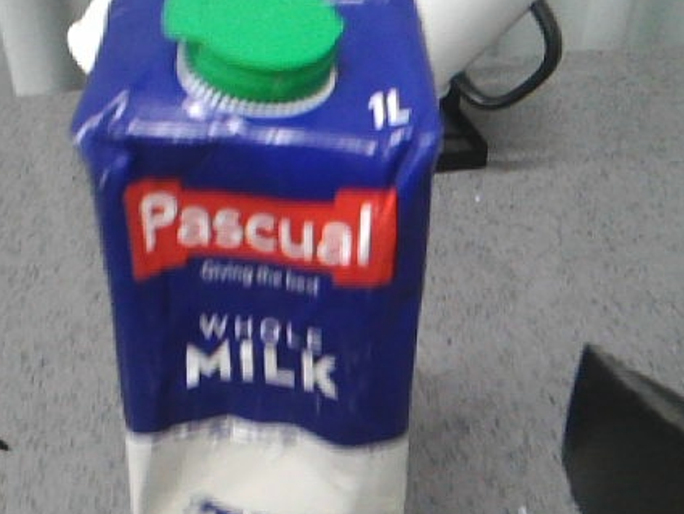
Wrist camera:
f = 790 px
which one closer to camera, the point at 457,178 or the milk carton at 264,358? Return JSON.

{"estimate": "milk carton at 264,358"}

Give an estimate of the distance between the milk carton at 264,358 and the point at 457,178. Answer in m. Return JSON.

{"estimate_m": 0.345}

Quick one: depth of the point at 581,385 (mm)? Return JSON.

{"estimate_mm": 126}

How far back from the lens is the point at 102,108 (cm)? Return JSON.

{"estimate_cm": 15.0}

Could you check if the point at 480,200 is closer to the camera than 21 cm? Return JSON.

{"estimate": false}

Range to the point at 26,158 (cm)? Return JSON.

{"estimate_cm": 51.9}

